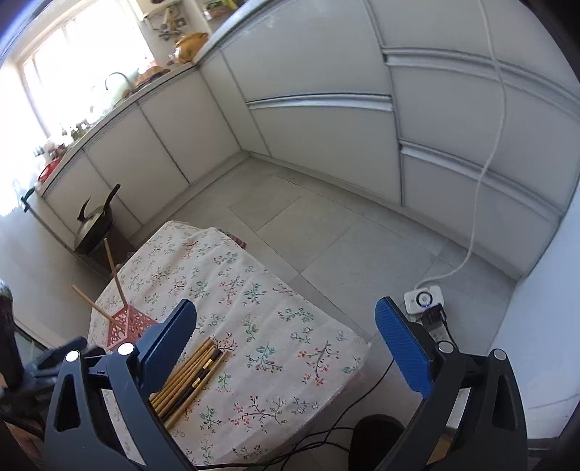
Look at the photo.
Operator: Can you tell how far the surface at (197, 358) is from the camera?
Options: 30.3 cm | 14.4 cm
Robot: 30.3 cm
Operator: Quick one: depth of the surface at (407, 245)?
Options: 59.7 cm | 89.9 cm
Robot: 59.7 cm
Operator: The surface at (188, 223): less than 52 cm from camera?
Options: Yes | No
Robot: No
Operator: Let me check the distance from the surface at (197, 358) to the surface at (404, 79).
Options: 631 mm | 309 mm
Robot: 631 mm
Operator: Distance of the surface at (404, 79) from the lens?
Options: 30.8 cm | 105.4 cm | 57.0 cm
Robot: 30.8 cm
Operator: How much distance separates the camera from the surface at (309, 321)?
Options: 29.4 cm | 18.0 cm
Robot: 29.4 cm
